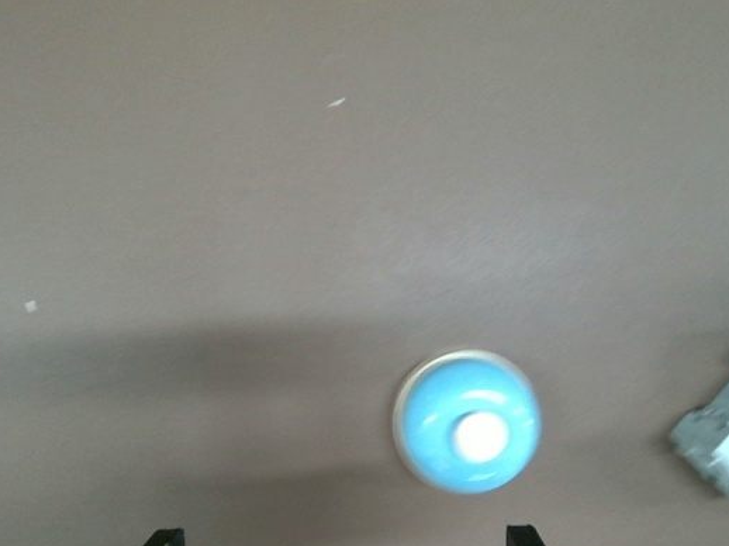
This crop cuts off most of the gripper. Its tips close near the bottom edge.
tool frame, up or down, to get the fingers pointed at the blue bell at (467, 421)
up
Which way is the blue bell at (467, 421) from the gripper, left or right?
right
